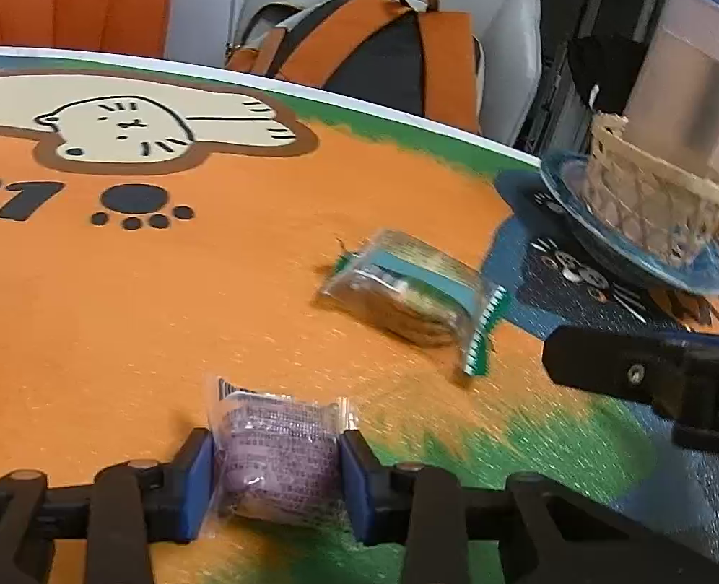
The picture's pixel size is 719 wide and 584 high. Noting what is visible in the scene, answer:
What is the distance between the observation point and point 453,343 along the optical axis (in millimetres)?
232

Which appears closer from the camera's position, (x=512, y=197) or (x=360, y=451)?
(x=360, y=451)

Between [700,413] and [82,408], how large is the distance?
0.184m

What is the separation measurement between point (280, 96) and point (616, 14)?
269.0 cm

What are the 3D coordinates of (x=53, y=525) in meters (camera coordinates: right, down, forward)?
(-0.054, 0.043, 0.079)

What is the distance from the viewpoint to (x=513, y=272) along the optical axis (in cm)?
29.5

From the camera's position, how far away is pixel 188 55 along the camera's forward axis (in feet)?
3.269

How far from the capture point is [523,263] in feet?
1.001

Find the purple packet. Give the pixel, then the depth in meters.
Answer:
(274, 453), 0.137 meters

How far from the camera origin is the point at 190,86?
408 mm

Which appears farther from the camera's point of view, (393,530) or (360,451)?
(360,451)

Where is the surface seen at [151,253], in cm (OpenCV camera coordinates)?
(-9.6, -1.8, 23.6)

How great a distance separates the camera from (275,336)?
0.215 metres

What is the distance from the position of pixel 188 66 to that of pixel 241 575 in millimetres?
441

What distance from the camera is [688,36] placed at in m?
0.251

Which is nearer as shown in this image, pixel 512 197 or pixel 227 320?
pixel 227 320

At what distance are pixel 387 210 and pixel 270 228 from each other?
7.6 cm

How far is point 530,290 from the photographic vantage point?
28.7 centimetres
